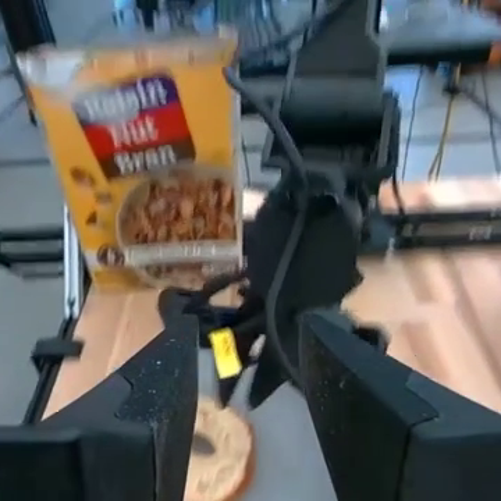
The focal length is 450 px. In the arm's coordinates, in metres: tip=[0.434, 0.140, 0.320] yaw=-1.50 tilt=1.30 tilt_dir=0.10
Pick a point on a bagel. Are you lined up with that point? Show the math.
Bagel: at (221, 451)
Going straight down, the gripper lands: below the picture
Gap right in the picture ≈ -0.032 m
Gap up in the picture ≈ 0.143 m
Picture right, in the arm's axes = (cos(yaw), sin(yaw)) = (cos(-1.50), sin(-1.50)) = (0.071, -0.997)
Picture up, in the arm's axes = (-sin(yaw), cos(yaw)) = (0.997, 0.071)
Move = gap right × picture right + gap up × picture up = -0.032 × (0.071, -0.997) + 0.143 × (0.997, 0.071) = (0.140, 0.042) m
Target = tip + move = (0.434, 0.140) + (0.140, 0.042) = (0.574, 0.182) m
Distance to move = √(0.140² + 0.042²) = 0.146 m
Lined up (within 0.02 m)? 0.146 ≥ 0.02, so no
